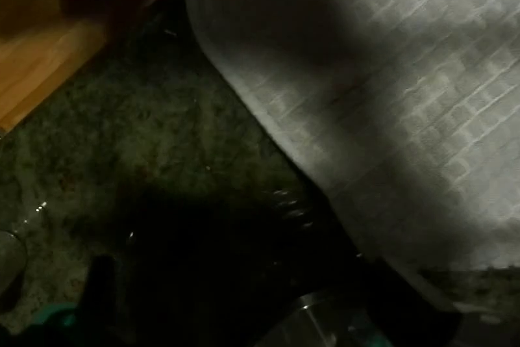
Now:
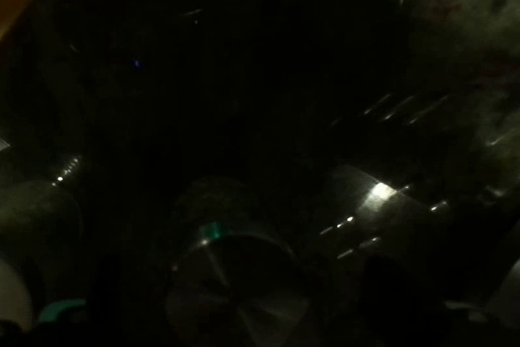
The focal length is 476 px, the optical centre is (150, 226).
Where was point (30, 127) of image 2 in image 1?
[4, 199]
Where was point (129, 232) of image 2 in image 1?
[53, 271]
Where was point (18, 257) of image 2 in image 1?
out of view
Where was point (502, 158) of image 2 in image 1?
[274, 272]
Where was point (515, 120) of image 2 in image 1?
[282, 252]
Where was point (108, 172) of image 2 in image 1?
[46, 233]
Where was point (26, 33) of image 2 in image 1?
[11, 147]
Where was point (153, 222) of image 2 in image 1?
[69, 268]
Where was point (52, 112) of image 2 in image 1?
[19, 193]
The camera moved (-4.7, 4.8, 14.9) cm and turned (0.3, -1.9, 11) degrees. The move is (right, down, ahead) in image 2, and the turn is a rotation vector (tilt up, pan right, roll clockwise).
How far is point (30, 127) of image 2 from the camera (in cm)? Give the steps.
Match in image 1: (4, 199)
Lens distortion: small
With the camera's turn undone = (4, 199) rotated by (-0.3, 1.9, -11) degrees = (19, 228)
Parallax in y = 228 - 127 = 101 px
Pixels from centre = 228 - 226 = 2 px
Depth = (focal length · move down - pixels from centre · move ahead) / parallax = (476 · 4.8 - 2 · 14.9) / 101 = (2284.8 - 29.8) / 101 = 2255 / 101 = 22.3 cm
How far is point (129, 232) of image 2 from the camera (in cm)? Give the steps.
Match in image 1: (53, 271)
Lens distortion: small
With the camera's turn undone = (53, 271) rotated by (-0.3, 1.9, -11) degrees = (80, 289)
Parallax in y = 289 - 232 = 57 px
Pixels from centre = 289 - 226 = 63 px
Depth = (focal length · move down - pixels from centre · move ahead) / parallax = (476 · 4.8 - 63 · 14.9) / 57 = (2284.8 - 938.7) / 57 = 1346.1 / 57 = 23.6 cm
